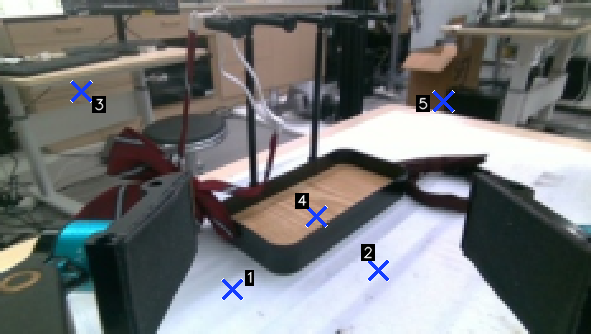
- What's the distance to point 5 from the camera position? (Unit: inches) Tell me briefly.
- 87.3 inches or so.
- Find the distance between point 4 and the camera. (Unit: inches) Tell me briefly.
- Close to 13.6 inches.
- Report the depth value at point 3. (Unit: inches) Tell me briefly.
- Maybe 82.4 inches.
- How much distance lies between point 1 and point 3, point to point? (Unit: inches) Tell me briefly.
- Around 89.0 inches.
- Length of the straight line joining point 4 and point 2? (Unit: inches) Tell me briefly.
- About 3.3 inches apart.
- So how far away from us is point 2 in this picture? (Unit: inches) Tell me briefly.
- Roughly 11.4 inches.
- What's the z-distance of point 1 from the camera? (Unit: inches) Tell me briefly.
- The depth is 10.7 inches.
